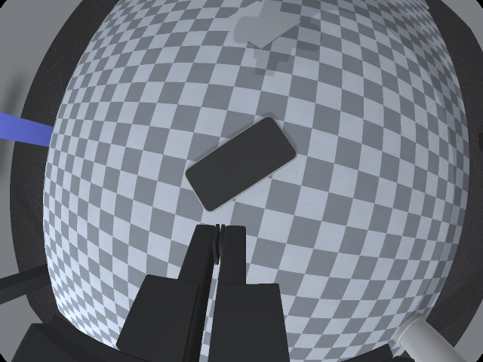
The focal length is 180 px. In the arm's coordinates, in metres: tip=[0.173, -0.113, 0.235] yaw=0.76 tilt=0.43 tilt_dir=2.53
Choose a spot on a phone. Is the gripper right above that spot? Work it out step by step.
Phone: pixel (240, 164)
Where the gripper would land: (245, 205)
Offset right in the image ≈ -0.006 m
Offset up in the image ≈ 0.054 m
Image right, in the arm's axes = (cos(yaw), sin(yaw)) = (cos(0.76), sin(0.76)) = (0.725, 0.689)
Image up, in the arm's axes = (-sin(yaw), cos(yaw)) = (-0.689, 0.725)
Move = offset right × image right + offset up × image up = -0.006 × (0.725, 0.689) + 0.054 × (-0.689, 0.725) = (-0.042, 0.035) m
Target = tip + move = (0.173, -0.113) + (-0.042, 0.035) = (0.131, -0.078) m
Length of the move = √((-0.042)² + 0.035²) = 0.055 m
Lined up (within 0.02 m)? 0.055 ≥ 0.02, so no
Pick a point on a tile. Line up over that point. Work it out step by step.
Tile: pixel (259, 23)
Where the gripper would land: (245, 205)
Offset right in the image ≈ 0.027 m
Offset up in the image ≈ 0.317 m
Image right, in the arm's axes = (cos(yaw), sin(yaw)) = (cos(0.76), sin(0.76)) = (0.725, 0.689)
Image up, in the arm's axes = (-sin(yaw), cos(yaw)) = (-0.689, 0.725)
Move = offset right × image right + offset up × image up = 0.027 × (0.725, 0.689) + 0.317 × (-0.689, 0.725) = (-0.199, 0.248) m
Target = tip + move = (0.173, -0.113) + (-0.199, 0.248) = (-0.026, 0.135) m
Length of the move = √((-0.199)² + 0.248²) = 0.318 m
Lined up already (within 0.02 m)? 0.318 ≥ 0.02, so no
